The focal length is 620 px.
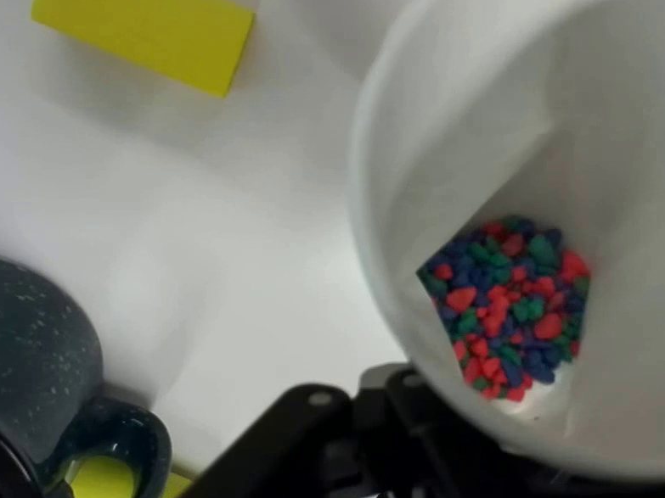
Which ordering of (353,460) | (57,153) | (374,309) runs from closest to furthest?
1. (353,460)
2. (57,153)
3. (374,309)

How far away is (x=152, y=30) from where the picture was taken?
20.0 centimetres

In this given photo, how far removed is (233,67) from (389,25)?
2.50 inches

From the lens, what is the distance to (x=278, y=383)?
0.281m

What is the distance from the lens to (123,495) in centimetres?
25.4

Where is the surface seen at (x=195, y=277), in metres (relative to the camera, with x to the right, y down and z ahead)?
(-0.055, 0.012, 0.261)

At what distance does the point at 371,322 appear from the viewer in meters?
0.274

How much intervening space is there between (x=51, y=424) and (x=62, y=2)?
0.127 meters

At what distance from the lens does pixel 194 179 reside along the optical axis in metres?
0.246

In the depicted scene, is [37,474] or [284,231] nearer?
[37,474]

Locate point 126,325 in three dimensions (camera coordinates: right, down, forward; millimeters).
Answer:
(-83, 32, 265)

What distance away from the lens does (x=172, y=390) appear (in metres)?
0.278

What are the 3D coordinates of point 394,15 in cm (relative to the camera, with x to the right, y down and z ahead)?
(2.3, -8.6, 23.0)

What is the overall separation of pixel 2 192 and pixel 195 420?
12.1cm

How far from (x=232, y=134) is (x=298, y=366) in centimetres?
10.5

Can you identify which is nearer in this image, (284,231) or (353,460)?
(353,460)

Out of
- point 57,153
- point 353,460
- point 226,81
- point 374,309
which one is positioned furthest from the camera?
point 374,309

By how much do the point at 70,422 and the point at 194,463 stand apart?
0.087 metres

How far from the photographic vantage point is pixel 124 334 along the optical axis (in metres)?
0.267

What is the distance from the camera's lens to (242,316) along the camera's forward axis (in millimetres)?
268

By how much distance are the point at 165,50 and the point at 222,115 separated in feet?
0.130

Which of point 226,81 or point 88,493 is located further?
point 88,493

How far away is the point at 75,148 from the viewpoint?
239mm
